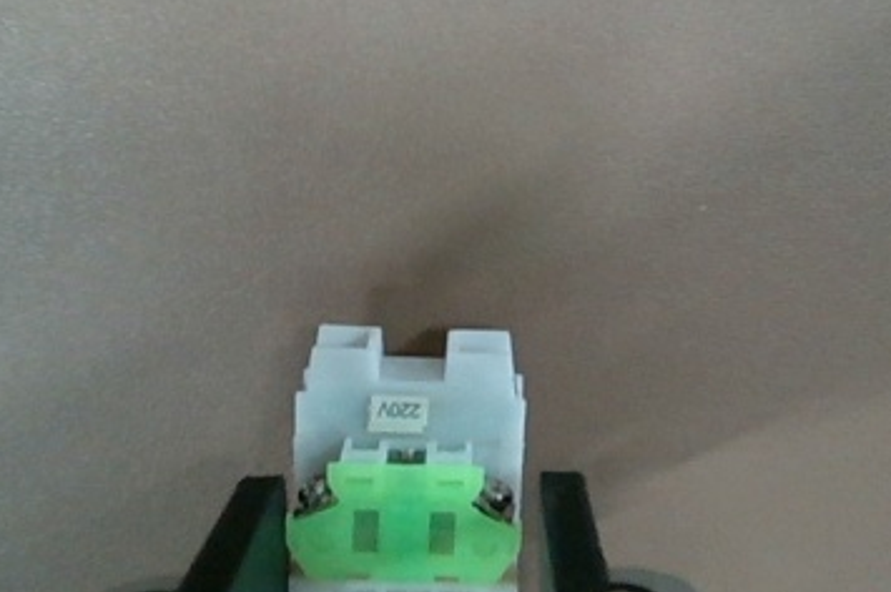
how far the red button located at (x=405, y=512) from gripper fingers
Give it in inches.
0.7 in

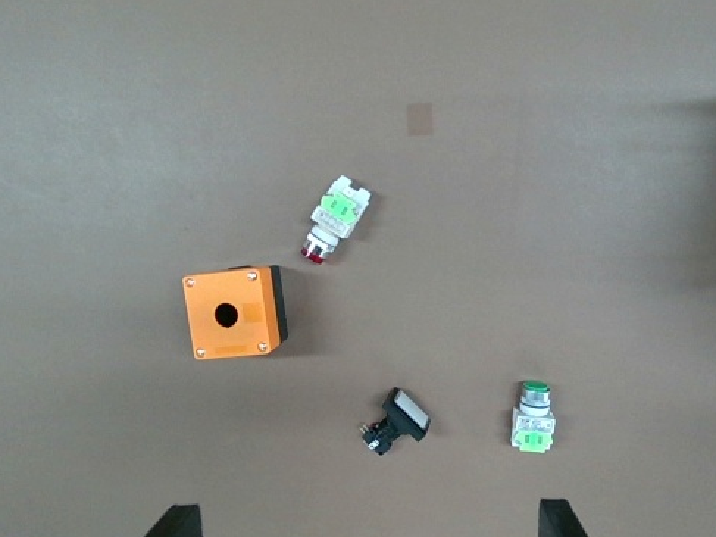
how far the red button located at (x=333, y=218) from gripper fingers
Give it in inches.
15.5 in

